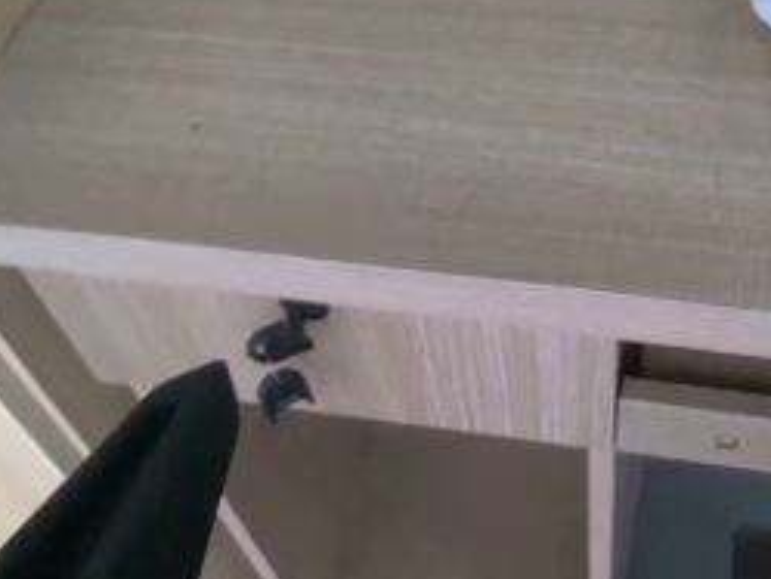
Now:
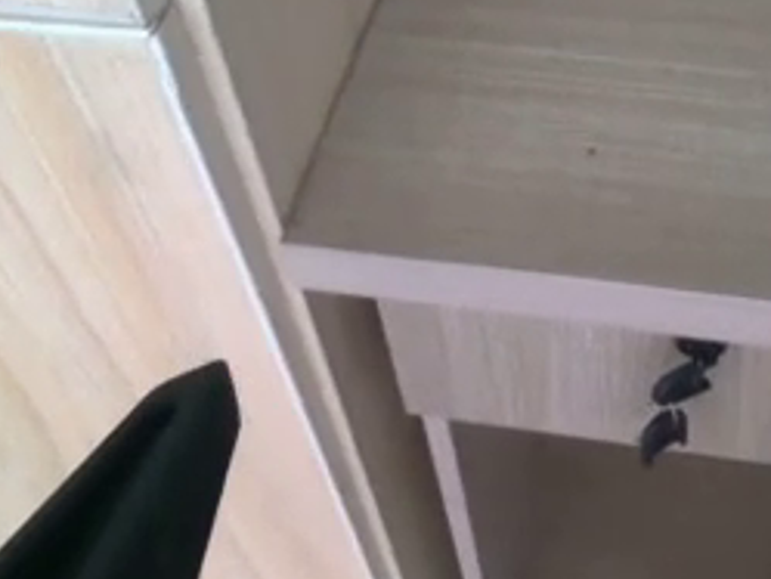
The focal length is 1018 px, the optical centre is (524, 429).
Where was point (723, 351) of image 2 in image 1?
[326, 313]
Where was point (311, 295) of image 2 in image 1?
out of view
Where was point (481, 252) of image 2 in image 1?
[72, 217]
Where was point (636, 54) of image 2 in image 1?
[262, 37]
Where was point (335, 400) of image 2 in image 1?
[16, 367]
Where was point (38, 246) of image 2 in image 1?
out of view
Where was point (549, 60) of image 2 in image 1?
[181, 44]
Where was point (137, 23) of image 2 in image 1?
out of view
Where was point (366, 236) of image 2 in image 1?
out of view
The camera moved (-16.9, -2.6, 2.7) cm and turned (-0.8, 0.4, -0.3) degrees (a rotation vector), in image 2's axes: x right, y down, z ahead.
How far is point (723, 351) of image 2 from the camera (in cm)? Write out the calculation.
Match in image 1: (326, 313)
Lens distortion: small
Corrected for the turn = (326, 313) rotated by (0.8, -0.4, 0.3) degrees = (319, 297)
Disparity in x = 319 - 723 = -404 px
Pixels from centre = 319 - 524 = -205 px
Depth = (focal length * move right - pixels from centre * move ahead) / disparity = (1018 * (-16.9) - (-205) * 2.7) / (-404) = (-17204.2 - (-553.5)) / (-404) = -16650.7 / (-404) = 41.2 cm
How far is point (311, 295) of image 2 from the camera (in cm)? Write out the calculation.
Match in image 1: out of view, so can't triangulate
Estimated depth ~ 41.9 cm
